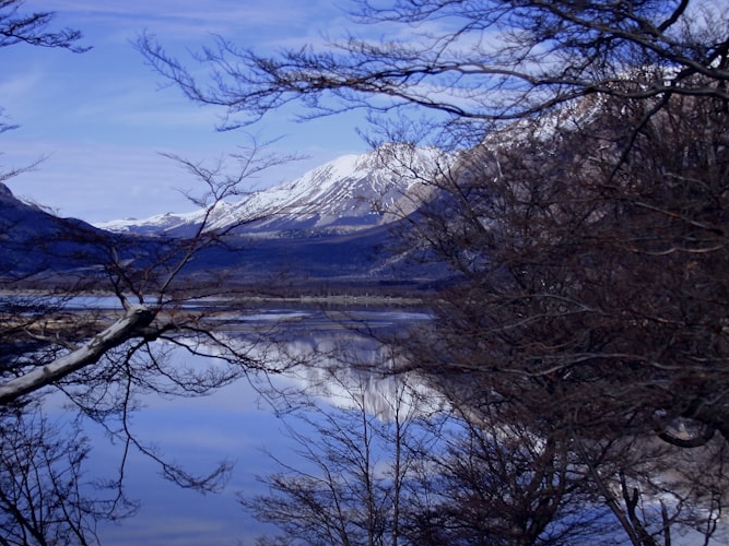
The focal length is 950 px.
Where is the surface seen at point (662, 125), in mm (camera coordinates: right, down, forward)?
(3411, -1691, 10929)

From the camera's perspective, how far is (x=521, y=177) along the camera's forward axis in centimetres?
1173

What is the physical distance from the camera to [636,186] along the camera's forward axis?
6099 mm

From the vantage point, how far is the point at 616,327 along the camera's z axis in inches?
296

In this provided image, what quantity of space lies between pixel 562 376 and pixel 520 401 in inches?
27.3

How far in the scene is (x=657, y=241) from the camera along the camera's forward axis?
19.9ft

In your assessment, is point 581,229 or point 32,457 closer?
point 581,229

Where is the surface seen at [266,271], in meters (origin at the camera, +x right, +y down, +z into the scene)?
(-1.51, -0.02, 14.56)

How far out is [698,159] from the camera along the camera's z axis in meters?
9.77

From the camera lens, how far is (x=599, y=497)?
11.9m

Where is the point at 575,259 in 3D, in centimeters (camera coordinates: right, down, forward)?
(183, -12, 824)

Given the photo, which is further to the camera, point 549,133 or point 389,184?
point 389,184

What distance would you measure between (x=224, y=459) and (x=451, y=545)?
6808 millimetres

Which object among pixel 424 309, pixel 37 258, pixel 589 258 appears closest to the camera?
pixel 589 258

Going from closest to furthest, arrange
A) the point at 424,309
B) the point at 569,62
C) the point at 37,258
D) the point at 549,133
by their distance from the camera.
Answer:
the point at 569,62 < the point at 549,133 < the point at 37,258 < the point at 424,309

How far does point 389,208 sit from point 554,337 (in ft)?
21.1

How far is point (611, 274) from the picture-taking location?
8.97 meters

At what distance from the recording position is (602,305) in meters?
7.30

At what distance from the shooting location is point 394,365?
11.8 m

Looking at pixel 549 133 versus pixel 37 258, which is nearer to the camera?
pixel 549 133

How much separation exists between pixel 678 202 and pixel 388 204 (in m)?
9.70

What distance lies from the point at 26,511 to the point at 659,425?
740 cm

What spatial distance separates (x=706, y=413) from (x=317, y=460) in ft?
22.6
